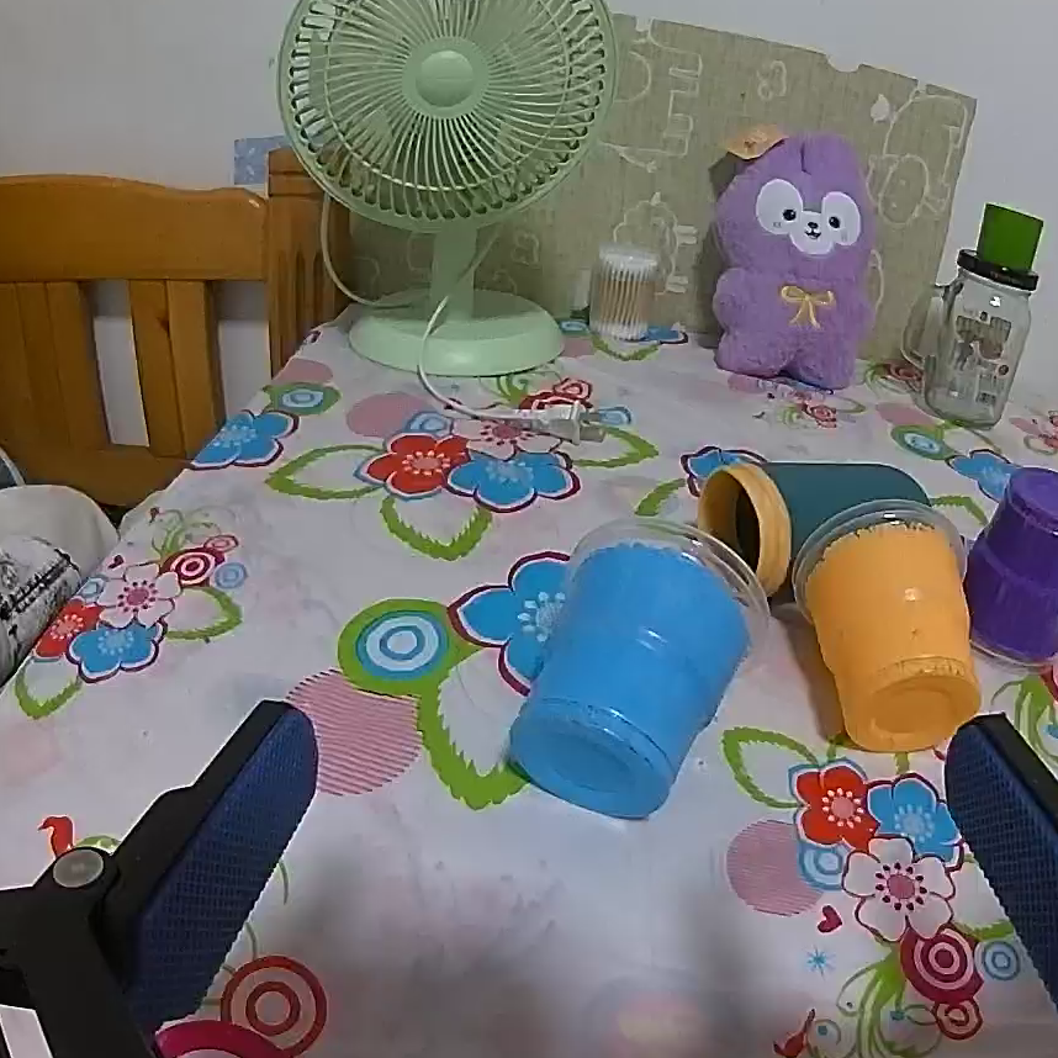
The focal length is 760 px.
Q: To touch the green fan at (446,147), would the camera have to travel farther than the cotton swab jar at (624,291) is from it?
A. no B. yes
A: A.
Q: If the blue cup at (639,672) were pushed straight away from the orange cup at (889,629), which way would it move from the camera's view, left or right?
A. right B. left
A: B.
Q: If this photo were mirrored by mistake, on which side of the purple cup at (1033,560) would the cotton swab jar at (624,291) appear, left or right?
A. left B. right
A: B.
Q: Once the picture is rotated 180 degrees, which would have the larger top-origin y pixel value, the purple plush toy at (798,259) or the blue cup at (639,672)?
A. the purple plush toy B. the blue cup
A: A.
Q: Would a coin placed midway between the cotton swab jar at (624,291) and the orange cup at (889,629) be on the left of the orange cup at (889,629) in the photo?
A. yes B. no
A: A.
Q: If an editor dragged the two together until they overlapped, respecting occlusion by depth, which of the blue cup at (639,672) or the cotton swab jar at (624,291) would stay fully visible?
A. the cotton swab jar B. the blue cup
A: B.
